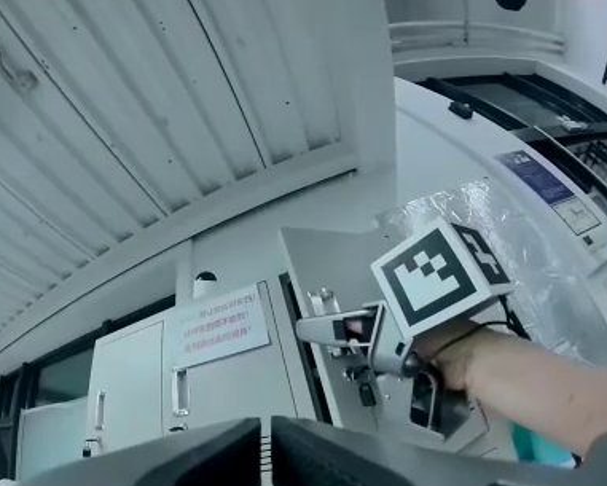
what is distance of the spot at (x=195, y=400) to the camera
0.362 meters

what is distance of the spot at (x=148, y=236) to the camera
1.427 meters

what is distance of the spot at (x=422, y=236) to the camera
0.169 meters

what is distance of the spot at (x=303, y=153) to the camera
1.533 meters

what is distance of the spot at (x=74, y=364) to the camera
1.457 meters

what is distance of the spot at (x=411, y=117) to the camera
1.867 meters

